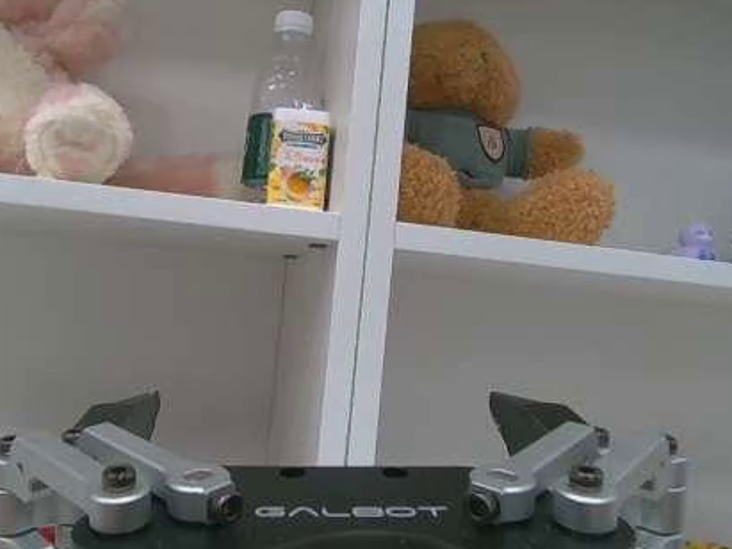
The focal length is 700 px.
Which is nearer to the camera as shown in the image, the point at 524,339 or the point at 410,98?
the point at 410,98

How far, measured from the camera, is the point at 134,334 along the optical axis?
0.655 metres

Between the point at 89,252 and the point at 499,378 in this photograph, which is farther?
the point at 499,378

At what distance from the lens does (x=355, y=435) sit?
462 millimetres

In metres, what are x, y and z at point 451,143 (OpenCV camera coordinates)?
(0.076, -0.119, 0.636)

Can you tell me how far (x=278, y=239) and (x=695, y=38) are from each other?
59.9cm

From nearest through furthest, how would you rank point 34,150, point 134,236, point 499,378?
point 34,150 → point 134,236 → point 499,378

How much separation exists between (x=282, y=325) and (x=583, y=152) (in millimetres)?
329

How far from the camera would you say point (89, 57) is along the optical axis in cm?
54.9

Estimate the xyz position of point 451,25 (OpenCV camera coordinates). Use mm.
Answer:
(81, -237, 666)

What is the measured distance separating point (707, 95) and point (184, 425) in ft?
2.237

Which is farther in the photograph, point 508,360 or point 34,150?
point 508,360

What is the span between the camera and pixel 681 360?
0.804m

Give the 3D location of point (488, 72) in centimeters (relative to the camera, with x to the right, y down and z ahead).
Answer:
(10.9, -18.2, 63.2)

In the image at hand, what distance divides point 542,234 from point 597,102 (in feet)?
1.020

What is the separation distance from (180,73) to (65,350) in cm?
29.2

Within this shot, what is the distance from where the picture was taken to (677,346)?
0.803 metres

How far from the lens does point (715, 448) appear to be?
31.95 inches

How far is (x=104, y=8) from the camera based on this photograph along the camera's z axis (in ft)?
1.757

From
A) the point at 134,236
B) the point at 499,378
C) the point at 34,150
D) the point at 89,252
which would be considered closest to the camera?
the point at 34,150

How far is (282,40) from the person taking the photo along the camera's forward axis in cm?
57.0

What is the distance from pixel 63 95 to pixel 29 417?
0.321 metres

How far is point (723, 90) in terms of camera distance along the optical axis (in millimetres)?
829
